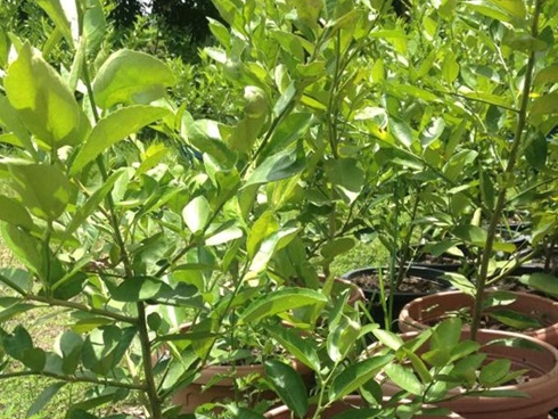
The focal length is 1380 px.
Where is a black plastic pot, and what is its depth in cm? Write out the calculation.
Location: (396, 295)
Edge pixels: (366, 298), (444, 278)
Size in the image = sqrt((444 - 366)^2 + (298 - 278)^2) = 81 px
Physical size: about 16.7 cm
Depth = focal length * physical size / size in the image = 1380 * 16.7 / 81 = 284.5 cm
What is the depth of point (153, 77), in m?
1.214
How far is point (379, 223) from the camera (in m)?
2.603
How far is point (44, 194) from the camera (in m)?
1.173
